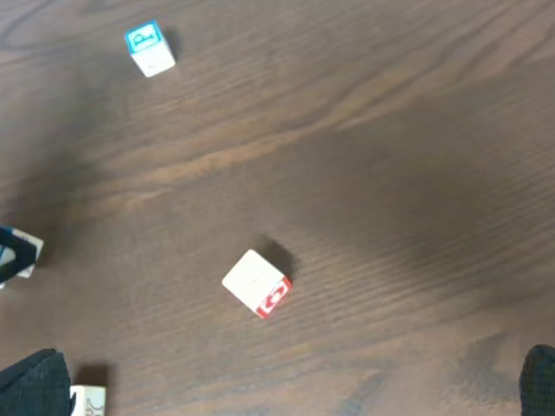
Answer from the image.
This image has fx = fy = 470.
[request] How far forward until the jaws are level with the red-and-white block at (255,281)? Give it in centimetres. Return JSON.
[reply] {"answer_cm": 18.3}
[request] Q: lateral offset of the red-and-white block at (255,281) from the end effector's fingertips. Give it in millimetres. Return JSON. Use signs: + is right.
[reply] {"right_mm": -22}
